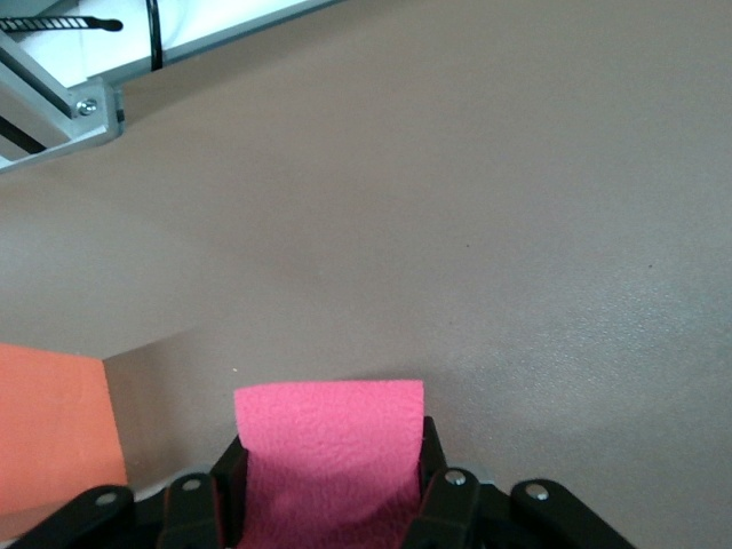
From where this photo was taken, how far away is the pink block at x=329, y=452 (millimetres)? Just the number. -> 128
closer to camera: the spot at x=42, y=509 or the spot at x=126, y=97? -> spot at x=42, y=509
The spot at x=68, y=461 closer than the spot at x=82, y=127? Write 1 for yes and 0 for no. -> 1
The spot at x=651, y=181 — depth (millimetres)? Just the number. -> 203
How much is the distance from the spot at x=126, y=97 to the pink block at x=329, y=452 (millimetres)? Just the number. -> 244
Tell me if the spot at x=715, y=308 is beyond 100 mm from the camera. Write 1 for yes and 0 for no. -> 1
